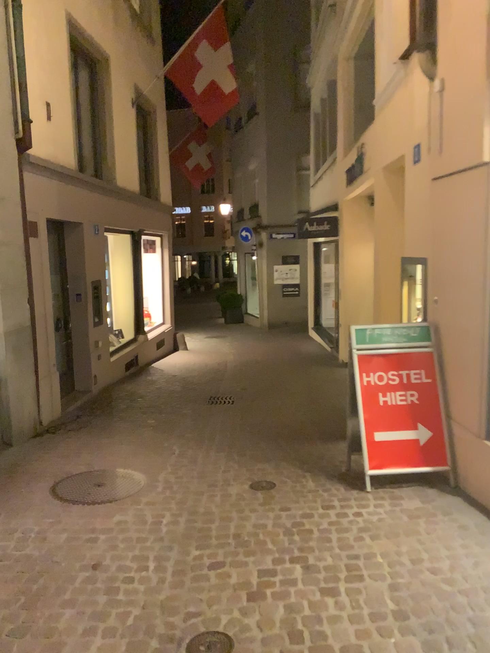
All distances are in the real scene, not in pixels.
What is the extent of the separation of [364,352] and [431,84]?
78.4 inches

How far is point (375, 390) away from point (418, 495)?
77cm

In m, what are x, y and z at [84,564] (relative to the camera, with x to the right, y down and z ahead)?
(-0.88, 1.35, 2.99)

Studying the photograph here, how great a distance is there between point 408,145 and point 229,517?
3183 millimetres

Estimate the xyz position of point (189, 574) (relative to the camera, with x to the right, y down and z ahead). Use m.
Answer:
(-0.29, 1.35, 2.86)

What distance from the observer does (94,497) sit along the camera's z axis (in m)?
3.89

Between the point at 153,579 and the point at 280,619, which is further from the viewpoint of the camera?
the point at 153,579

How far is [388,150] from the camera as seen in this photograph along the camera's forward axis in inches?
186

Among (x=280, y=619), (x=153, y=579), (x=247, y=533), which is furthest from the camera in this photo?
(x=247, y=533)

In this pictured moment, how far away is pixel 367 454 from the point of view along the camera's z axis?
3.89 meters

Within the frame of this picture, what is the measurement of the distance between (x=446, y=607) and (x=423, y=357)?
1919mm

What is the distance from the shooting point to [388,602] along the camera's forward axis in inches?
98.4

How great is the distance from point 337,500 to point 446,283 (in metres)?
1.71

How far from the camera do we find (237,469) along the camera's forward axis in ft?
14.6

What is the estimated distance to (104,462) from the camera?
183 inches

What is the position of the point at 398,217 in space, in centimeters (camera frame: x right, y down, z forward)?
(139, -92, 487)

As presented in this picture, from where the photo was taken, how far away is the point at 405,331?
4.16m

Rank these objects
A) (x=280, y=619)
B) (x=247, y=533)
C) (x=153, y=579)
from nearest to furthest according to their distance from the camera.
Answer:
(x=280, y=619)
(x=153, y=579)
(x=247, y=533)

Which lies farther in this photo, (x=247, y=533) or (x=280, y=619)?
(x=247, y=533)

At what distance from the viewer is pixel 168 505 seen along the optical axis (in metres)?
3.77

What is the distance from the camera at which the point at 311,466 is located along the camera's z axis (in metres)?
4.44

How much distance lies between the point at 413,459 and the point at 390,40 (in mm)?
3436
